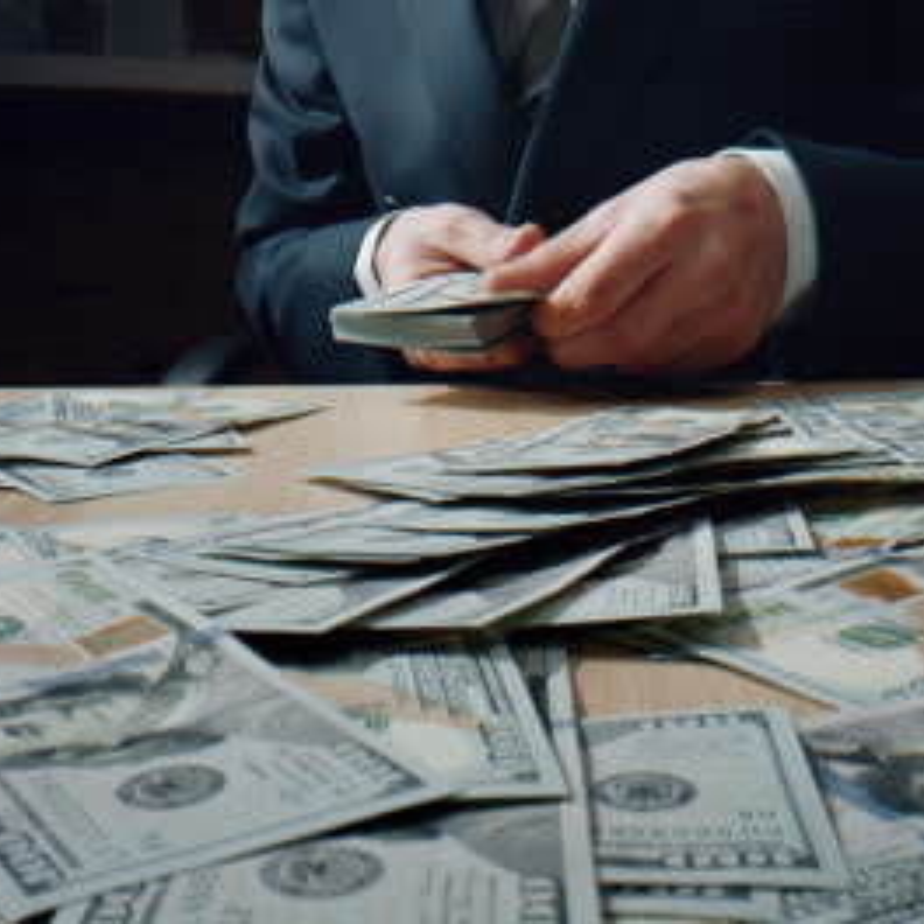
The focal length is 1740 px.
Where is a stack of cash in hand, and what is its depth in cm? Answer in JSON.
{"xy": [435, 316], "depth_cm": 71.0}
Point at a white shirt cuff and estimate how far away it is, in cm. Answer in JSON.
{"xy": [792, 222], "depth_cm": 77.5}
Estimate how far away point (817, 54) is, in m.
0.910
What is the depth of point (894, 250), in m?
0.798
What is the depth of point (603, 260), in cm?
71.2
